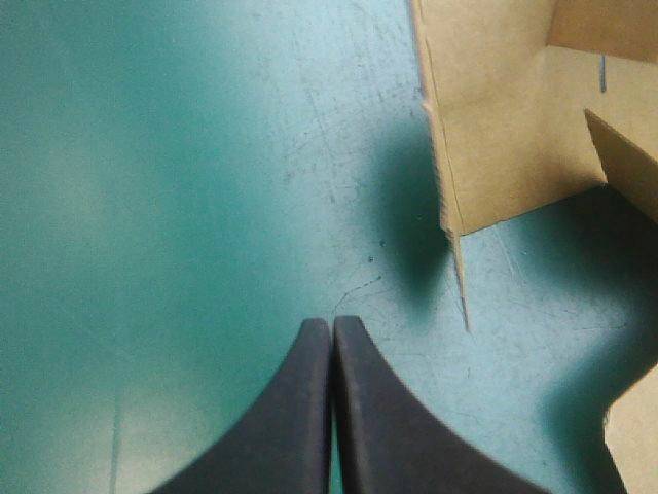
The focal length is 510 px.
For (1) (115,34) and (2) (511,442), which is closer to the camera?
(2) (511,442)

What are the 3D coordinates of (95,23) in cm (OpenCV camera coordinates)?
(-17.1, -14.8, 38.3)

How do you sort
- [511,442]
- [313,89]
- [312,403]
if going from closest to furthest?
[312,403] → [511,442] → [313,89]

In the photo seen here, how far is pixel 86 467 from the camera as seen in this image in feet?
0.982

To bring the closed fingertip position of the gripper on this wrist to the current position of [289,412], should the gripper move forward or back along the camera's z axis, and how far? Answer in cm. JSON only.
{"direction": "back", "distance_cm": 4.2}

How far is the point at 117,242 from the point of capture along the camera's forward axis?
0.336m

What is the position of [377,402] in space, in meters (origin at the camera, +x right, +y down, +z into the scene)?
(0.008, 0.029, 0.080)

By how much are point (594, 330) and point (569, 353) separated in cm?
2.1

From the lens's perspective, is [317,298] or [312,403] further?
[317,298]

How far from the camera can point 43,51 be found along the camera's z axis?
37.8 centimetres

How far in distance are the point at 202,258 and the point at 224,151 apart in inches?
2.98

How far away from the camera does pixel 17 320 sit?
32.5 centimetres

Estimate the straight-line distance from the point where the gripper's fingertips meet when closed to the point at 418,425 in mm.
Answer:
48

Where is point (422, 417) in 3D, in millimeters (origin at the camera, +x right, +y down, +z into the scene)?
(14, 29, 76)

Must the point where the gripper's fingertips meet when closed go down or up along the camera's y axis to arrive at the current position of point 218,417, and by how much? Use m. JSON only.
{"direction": "down", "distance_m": 0.085}

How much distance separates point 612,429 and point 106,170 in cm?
34.8

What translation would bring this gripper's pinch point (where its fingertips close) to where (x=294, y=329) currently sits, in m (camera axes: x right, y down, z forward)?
(-0.020, 0.036, 0.195)

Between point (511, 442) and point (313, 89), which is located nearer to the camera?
point (511, 442)

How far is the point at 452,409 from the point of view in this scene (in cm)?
29.9

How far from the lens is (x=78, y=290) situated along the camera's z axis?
0.328 metres

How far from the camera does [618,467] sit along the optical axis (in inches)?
10.87

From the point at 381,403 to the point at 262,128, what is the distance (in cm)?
29.4

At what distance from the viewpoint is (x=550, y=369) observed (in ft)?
0.993

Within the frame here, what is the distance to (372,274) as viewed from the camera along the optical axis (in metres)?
0.323

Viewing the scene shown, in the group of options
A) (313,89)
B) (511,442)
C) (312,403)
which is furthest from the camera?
(313,89)

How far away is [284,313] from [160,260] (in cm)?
8.8

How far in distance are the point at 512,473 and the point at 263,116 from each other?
31.9cm
